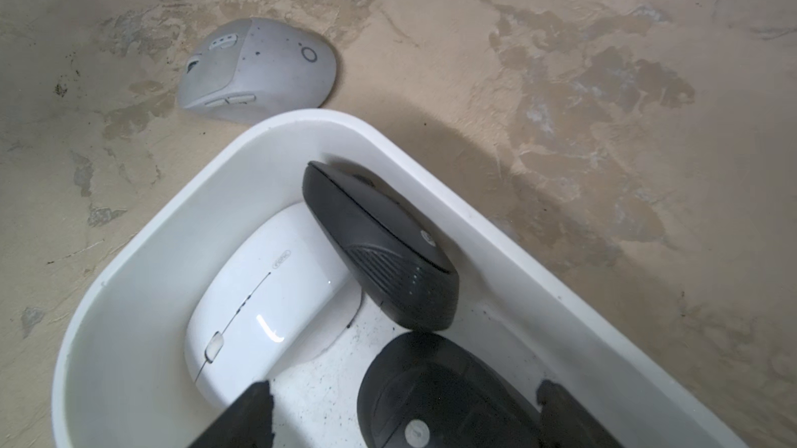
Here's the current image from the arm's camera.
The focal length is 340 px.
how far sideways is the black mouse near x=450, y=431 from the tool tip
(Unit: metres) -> right by 0.018
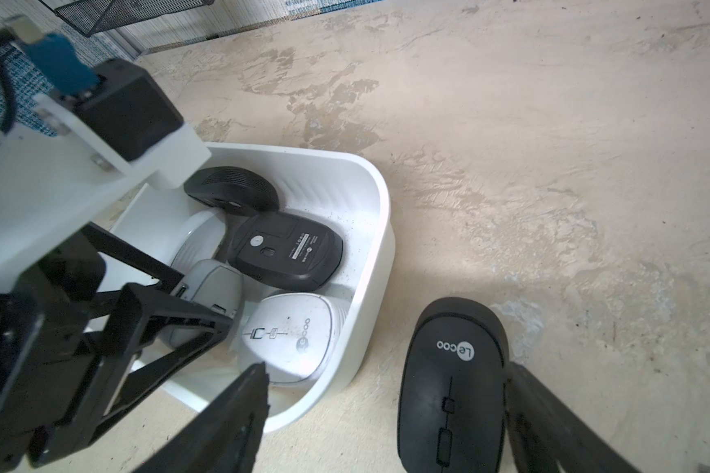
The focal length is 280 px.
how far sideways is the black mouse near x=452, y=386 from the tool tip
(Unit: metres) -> right by 0.036
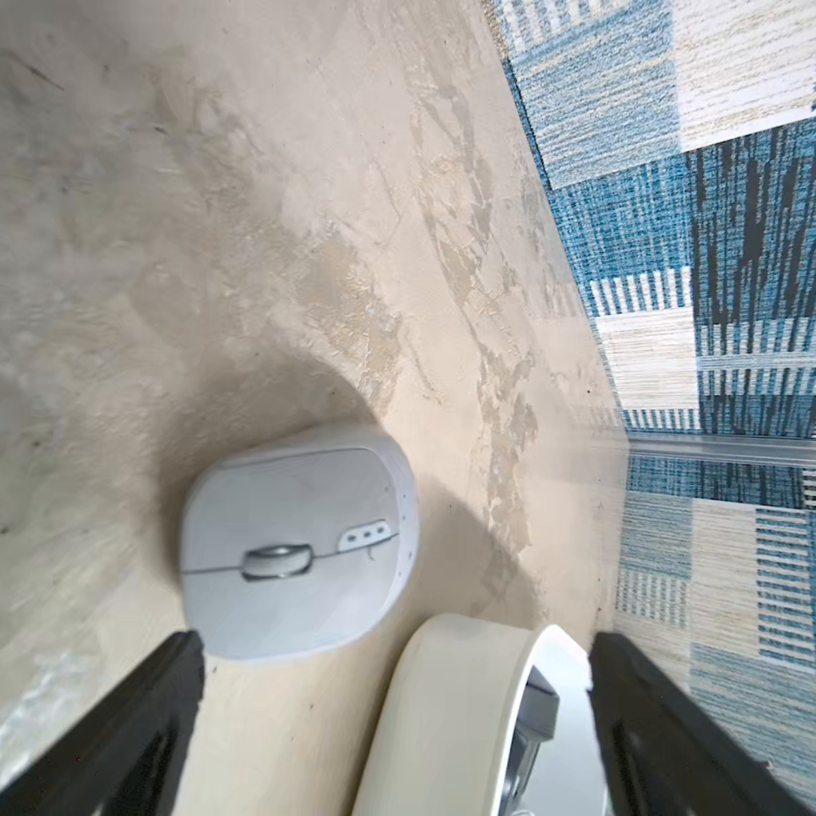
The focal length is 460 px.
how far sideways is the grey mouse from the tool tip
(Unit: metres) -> left by 0.029
